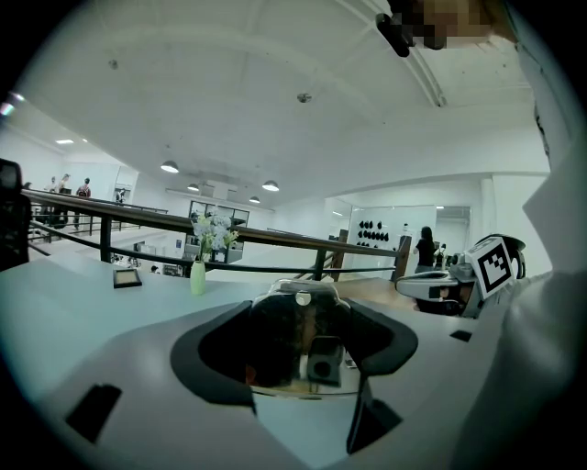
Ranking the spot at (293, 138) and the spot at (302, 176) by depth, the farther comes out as the spot at (302, 176).
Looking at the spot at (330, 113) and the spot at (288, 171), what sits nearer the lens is the spot at (330, 113).
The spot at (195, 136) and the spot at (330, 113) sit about 3.3 m from each other.
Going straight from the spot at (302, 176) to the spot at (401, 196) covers 3.1 m.
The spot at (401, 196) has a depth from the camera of 3.3 m.
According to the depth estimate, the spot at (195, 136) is 2.7 m from the camera.
